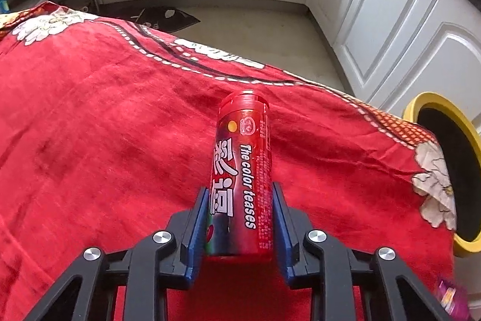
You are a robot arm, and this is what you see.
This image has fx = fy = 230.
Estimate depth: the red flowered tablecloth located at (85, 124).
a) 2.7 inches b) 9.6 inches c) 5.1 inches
c

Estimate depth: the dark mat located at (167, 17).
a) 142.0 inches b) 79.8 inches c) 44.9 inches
c

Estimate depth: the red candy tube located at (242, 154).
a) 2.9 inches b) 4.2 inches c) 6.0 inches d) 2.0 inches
b

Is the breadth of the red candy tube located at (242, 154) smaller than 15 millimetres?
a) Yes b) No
b

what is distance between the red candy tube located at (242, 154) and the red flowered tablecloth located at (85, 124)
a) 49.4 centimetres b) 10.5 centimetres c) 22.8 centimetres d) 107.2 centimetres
b

